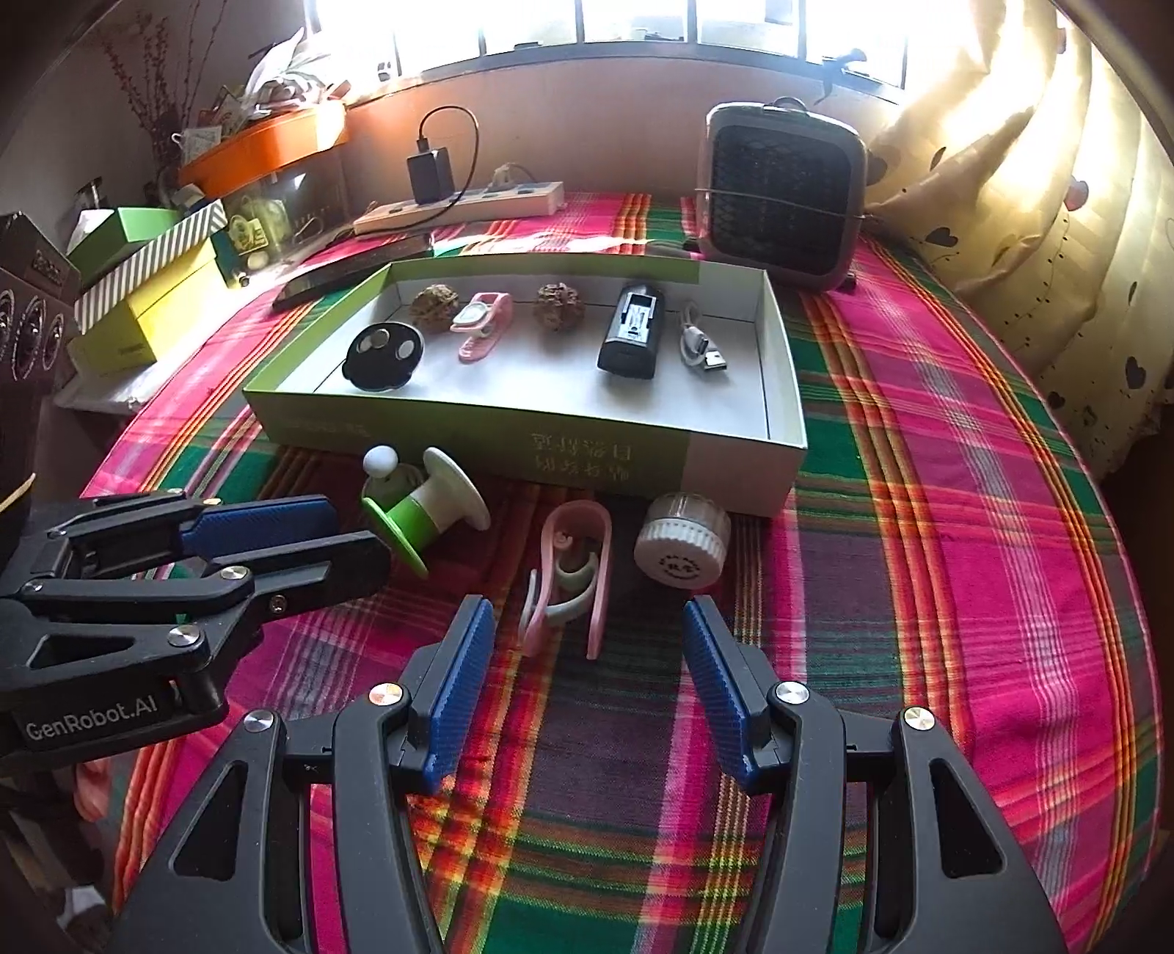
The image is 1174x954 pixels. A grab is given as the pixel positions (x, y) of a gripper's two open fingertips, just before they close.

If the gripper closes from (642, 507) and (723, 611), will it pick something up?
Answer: No

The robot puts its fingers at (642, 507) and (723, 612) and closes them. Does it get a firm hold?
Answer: No

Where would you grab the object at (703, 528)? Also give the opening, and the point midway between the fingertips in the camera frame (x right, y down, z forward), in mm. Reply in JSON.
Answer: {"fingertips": [[590, 534], [772, 574]], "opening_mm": 60, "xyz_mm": [31, 20, 139]}

